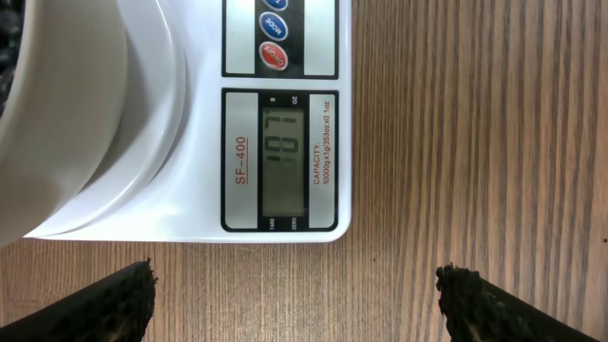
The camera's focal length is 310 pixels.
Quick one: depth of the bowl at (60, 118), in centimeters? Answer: 7.3
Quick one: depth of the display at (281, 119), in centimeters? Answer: 14.7
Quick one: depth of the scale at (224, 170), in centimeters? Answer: 14.6
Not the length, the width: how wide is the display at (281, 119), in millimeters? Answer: 19
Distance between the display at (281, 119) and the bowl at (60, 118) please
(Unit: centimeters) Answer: 8.9
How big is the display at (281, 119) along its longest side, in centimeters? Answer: 5.1
